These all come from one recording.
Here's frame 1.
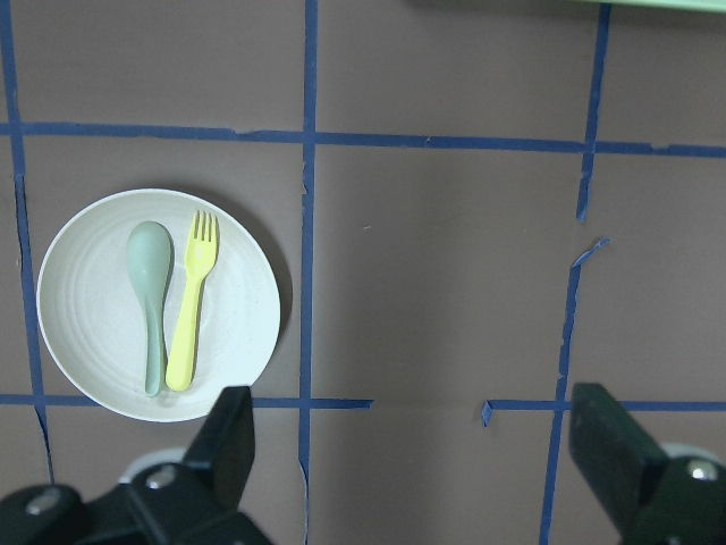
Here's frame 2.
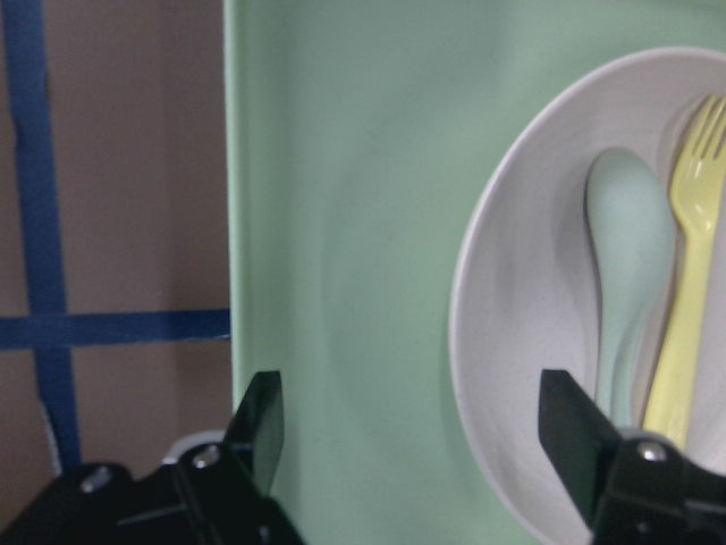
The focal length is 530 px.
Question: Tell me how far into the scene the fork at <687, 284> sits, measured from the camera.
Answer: about 0.223 meters

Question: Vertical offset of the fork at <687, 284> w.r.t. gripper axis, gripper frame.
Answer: up 0.019 meters

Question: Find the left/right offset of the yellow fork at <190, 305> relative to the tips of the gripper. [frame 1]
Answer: left 0.173 meters

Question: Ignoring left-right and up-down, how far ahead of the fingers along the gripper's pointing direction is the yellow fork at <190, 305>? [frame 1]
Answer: about 0.283 meters

